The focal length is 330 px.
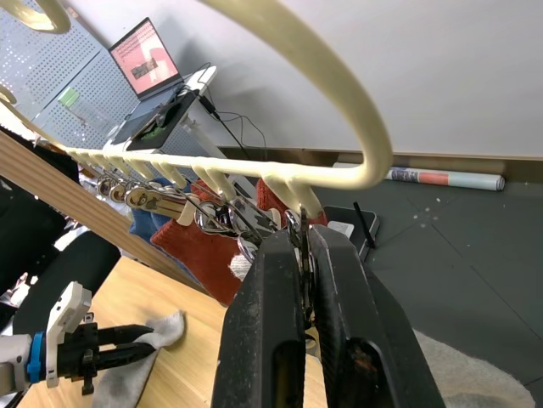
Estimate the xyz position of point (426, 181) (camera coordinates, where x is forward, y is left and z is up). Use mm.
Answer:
(1121, -519, 73)

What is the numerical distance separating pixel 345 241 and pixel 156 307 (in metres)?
0.52

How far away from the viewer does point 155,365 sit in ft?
1.48

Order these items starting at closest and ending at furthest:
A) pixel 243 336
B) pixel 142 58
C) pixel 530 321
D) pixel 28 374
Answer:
pixel 243 336 → pixel 28 374 → pixel 530 321 → pixel 142 58

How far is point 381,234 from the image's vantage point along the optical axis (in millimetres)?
1110

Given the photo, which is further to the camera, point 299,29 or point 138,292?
point 138,292

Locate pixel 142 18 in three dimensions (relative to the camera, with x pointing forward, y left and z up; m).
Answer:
(1.265, 0.500, 0.709)

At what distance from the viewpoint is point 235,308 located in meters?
0.07

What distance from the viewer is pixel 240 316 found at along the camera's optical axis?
0.07 meters

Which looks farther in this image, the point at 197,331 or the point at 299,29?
the point at 197,331

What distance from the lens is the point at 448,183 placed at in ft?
3.52

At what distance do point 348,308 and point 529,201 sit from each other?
1.12 meters

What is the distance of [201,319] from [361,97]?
454mm

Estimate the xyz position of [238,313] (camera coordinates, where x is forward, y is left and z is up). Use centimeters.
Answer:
(6.6, 0.7, -2.2)

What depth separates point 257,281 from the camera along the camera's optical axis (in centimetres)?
6.9

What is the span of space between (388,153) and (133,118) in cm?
143.9

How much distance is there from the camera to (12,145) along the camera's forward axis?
15.45 inches

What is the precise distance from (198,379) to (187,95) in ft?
3.09

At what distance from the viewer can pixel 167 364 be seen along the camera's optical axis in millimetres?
443

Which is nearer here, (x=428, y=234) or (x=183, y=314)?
(x=183, y=314)

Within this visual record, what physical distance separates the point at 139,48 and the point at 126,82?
341 mm

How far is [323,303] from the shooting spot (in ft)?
0.24

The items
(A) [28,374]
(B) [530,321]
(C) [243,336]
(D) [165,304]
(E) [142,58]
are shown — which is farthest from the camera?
(E) [142,58]
